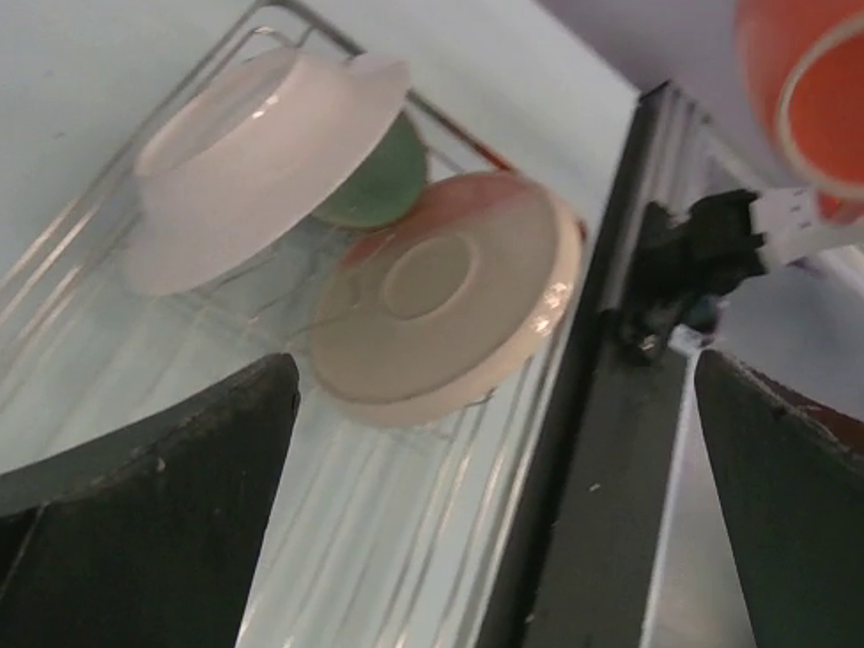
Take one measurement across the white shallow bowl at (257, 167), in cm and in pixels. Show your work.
Actual size ≈ 19.1 cm
Edges: (125, 271), (359, 57)
Apparent size = √((359 - 125)² + (271 - 57)²) = 317 px
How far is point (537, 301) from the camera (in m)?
0.405
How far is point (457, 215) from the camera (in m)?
0.489
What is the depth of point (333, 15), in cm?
64.6
